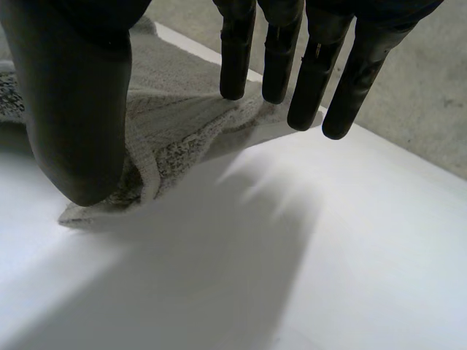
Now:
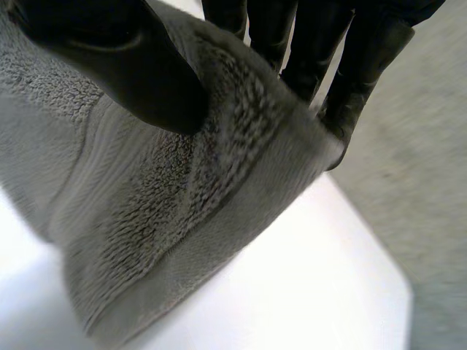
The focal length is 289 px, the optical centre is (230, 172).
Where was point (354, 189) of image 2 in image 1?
[414, 136]
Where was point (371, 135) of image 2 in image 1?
[409, 67]
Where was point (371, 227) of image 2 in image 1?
[453, 171]
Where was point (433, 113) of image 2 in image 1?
out of view
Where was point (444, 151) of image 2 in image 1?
out of view
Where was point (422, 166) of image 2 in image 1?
out of view
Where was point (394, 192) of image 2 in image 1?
[466, 119]
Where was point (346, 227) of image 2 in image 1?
[434, 181]
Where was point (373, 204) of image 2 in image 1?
[445, 143]
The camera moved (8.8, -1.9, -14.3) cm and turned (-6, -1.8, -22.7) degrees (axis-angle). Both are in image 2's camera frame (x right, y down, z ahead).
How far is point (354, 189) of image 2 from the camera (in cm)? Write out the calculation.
Same point in image 1: (414, 136)
Lens distortion: small
Corrected for the turn = (414, 136) rotated by (6, 1.8, 22.7) degrees = (433, 183)
Parallax in x = 433 - 354 = 79 px
Pixels from centre = 433 - 230 = 203 px
Depth = (focal length · move right - pixels from centre · move ahead) / parallax = (289 · 8.8 - 203 · (-14.3)) / 79 = (2543.2 - (-2902.9)) / 79 = 5446.1 / 79 = 68.9 cm
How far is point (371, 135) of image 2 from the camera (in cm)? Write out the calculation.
Same point in image 1: (409, 67)
Lens distortion: small
Corrected for the turn = (409, 67) rotated by (6, 1.8, 22.7) degrees = (462, 114)
Parallax in x = 462 - 371 = 91 px
Pixels from centre = 462 - 230 = 232 px
Depth = (focal length · move right - pixels from centre · move ahead) / parallax = (289 · 8.8 - 232 · (-14.3)) / 91 = (2543.2 - (-3317.6)) / 91 = 5860.8 / 91 = 64.4 cm
